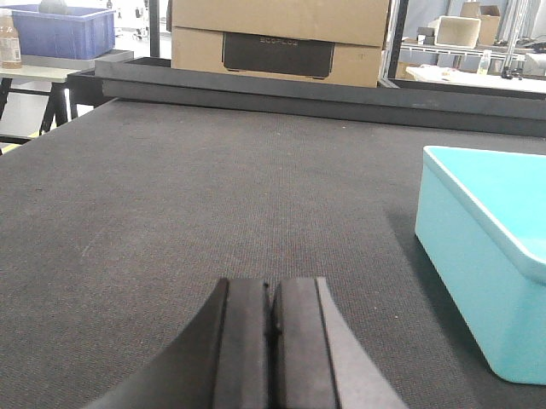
Which is the closer of the two, the point at <363, 287> or the point at <433, 365>?
Answer: the point at <433, 365>
Tell me the distance between the point at <363, 287> and the point at <423, 360>.
Answer: 84mm
Work out how far the point at <452, 192> is from the camera's viewpoint.
Answer: 369mm
What distance separates the point at <312, 308> from the camera?
Answer: 92mm
